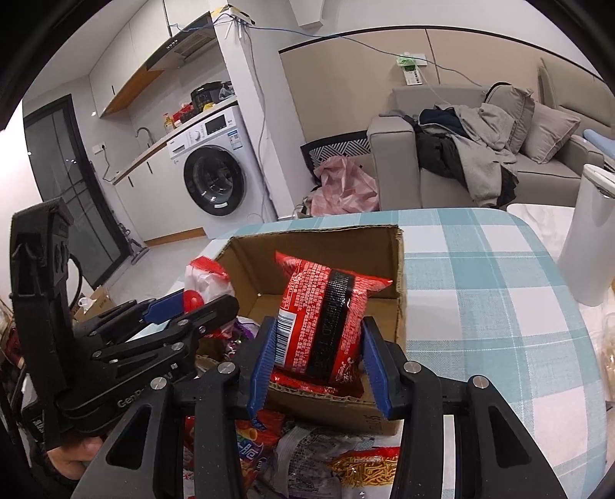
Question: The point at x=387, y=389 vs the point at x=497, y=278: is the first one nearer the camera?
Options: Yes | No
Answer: Yes

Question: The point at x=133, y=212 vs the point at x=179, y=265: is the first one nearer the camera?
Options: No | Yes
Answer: No

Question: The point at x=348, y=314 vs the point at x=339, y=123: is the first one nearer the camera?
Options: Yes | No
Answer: Yes

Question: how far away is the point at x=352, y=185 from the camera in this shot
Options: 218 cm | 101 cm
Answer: 218 cm

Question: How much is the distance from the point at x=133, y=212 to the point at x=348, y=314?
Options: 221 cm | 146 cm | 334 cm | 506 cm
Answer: 334 cm

